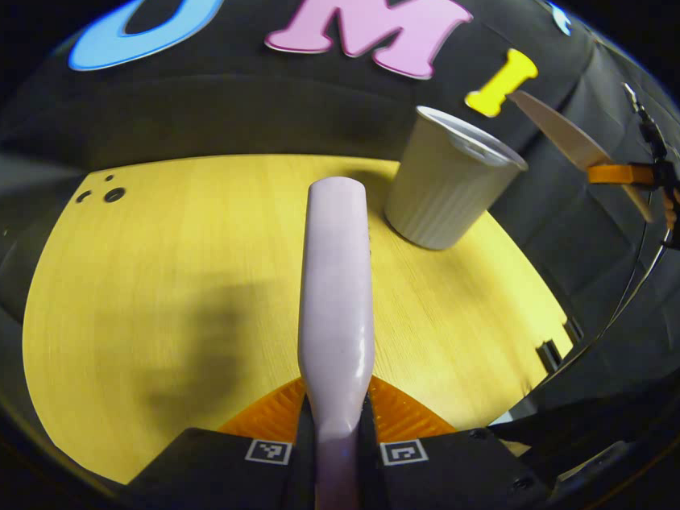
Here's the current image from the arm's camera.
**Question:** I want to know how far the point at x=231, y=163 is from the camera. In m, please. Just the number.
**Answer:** 0.540

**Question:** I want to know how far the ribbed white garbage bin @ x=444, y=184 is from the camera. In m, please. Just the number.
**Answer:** 0.359

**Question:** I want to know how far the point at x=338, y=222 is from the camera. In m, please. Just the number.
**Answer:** 0.129

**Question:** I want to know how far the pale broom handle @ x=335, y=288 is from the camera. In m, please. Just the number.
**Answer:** 0.112

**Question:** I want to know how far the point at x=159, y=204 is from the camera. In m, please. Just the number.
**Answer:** 0.402

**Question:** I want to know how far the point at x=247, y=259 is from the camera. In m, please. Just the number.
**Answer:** 0.370

